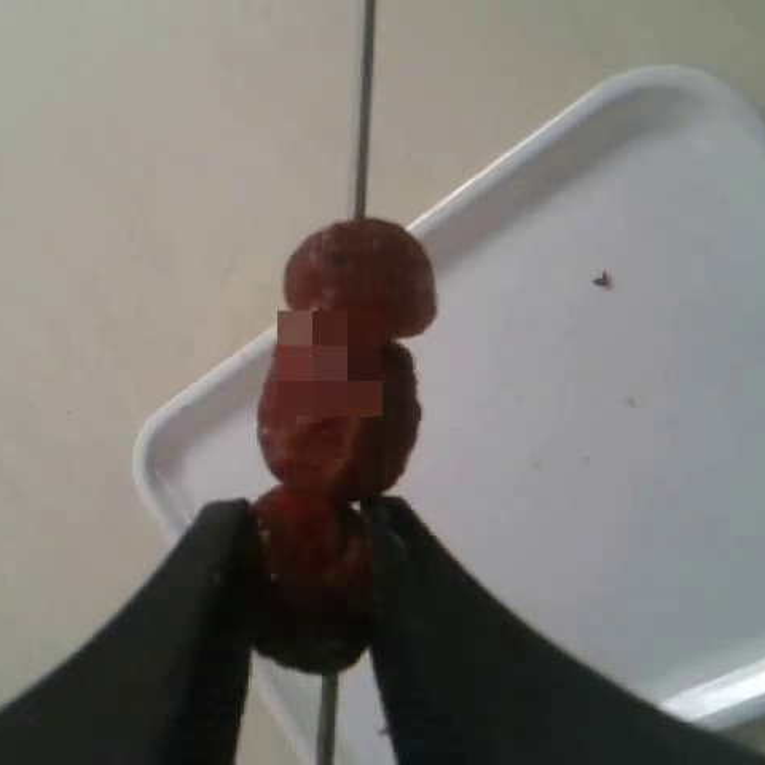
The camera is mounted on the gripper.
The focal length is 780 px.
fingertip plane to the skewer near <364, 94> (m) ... 0.193
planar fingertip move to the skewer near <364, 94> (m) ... right: 0.023 / up: 0.058
